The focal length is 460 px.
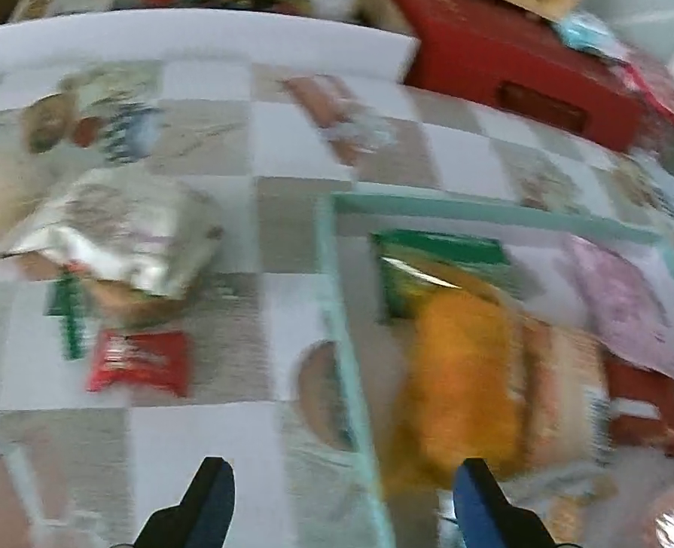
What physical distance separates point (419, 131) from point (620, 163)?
258 mm

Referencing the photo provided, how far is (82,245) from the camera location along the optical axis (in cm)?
16.1

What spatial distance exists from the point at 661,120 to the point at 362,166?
597 millimetres

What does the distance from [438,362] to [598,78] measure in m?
0.52

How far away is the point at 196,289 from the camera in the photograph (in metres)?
0.21

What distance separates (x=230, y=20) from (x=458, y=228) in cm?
23.6

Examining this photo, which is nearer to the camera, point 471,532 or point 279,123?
point 471,532

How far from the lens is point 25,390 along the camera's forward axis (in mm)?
159

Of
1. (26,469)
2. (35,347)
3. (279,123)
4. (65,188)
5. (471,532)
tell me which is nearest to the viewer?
(471,532)

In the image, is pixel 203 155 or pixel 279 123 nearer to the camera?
pixel 203 155

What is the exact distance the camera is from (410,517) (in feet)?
0.54

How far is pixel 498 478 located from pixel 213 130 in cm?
24.4

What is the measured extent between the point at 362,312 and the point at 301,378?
0.05 meters

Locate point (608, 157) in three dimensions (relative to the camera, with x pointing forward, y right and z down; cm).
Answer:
(41.6, 28.0, -13.3)

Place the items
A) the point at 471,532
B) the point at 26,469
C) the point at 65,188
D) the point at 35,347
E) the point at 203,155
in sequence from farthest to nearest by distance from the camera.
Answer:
the point at 203,155 → the point at 65,188 → the point at 35,347 → the point at 26,469 → the point at 471,532

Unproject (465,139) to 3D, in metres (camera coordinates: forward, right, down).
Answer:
(0.337, 0.097, -0.106)

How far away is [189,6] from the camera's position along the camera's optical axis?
407mm

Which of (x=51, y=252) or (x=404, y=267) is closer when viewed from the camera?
(x=51, y=252)

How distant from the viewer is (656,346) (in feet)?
0.70

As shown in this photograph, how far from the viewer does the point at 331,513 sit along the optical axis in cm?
16.4

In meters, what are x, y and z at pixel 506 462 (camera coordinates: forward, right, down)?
(0.158, 0.066, 0.070)

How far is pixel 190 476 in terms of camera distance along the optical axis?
160mm

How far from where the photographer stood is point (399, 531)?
0.16 m
